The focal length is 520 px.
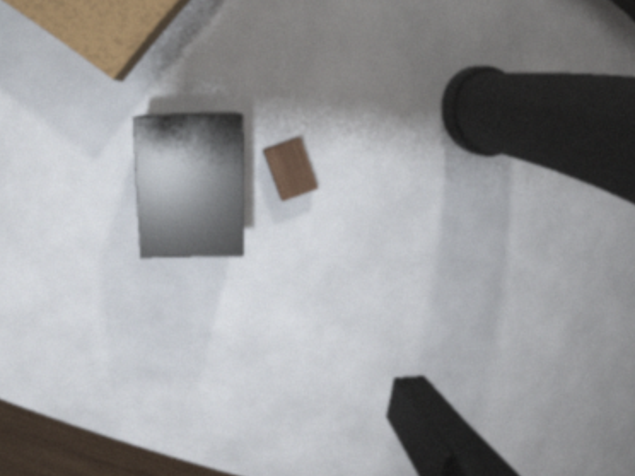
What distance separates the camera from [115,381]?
20.02 inches

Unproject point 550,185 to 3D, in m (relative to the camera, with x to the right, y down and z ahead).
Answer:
(0.263, -0.063, 0.553)

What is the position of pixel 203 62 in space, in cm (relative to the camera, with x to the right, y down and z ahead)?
(-9.6, -16.0, 44.9)

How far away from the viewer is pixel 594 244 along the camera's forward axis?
0.587 m

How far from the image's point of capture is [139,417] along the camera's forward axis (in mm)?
525

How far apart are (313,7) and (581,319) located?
1.571 ft

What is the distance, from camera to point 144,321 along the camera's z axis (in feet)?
1.635

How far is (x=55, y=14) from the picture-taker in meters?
0.362

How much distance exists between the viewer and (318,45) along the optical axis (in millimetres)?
466

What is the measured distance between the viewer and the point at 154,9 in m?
0.380

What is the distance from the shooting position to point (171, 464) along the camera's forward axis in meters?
1.271
